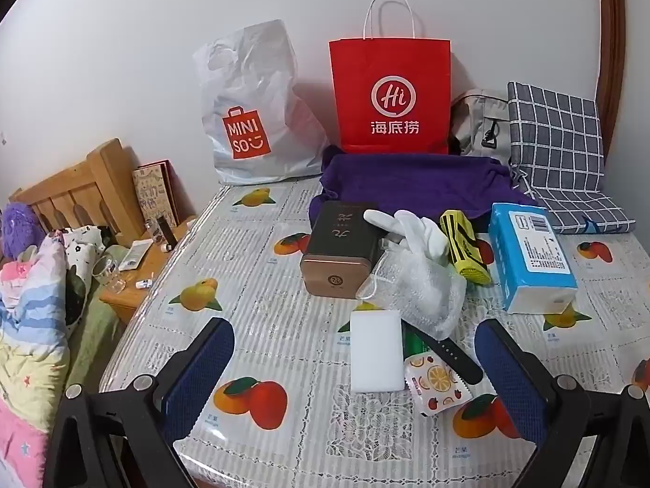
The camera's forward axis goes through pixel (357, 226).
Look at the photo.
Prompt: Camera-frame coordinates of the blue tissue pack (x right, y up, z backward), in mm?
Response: (210, -26, -297)

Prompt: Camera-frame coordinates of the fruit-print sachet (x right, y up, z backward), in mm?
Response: (80, -136, -247)

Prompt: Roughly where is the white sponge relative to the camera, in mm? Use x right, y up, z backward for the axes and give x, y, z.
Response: (20, -105, -254)

